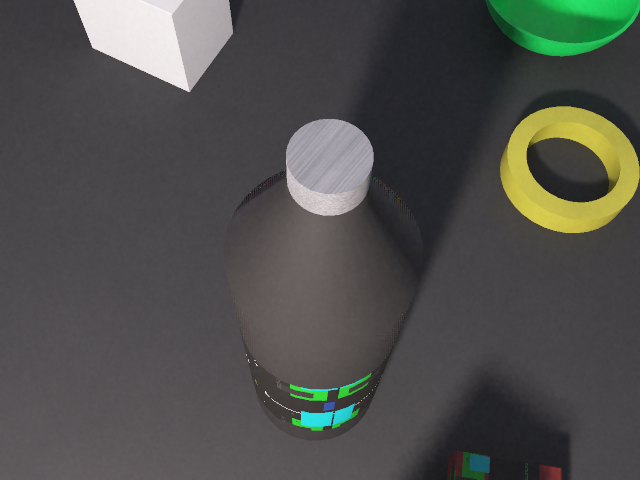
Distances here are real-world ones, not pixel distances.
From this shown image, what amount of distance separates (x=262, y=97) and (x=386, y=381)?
10.64 inches

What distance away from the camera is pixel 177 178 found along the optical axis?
59.6cm

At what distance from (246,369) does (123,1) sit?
0.300 meters

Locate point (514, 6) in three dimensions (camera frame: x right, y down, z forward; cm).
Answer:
(18.3, -21.9, 67.7)

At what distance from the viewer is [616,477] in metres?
0.503

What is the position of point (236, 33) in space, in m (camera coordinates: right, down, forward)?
(-0.077, -0.190, 0.662)

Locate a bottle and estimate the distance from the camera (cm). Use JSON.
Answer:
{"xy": [321, 280], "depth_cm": 27.7}

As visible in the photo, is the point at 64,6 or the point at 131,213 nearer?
the point at 131,213

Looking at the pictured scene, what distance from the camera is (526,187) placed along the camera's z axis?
0.572 m

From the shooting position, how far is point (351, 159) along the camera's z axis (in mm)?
245

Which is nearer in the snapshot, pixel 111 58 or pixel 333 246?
pixel 333 246

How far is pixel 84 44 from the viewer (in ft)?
2.140

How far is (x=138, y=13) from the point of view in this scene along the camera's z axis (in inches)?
22.25

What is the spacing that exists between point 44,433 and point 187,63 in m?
0.312

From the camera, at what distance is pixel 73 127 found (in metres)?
0.615

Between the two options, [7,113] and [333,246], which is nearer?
[333,246]

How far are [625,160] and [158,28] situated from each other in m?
0.390

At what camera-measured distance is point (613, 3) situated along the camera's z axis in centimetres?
65.5
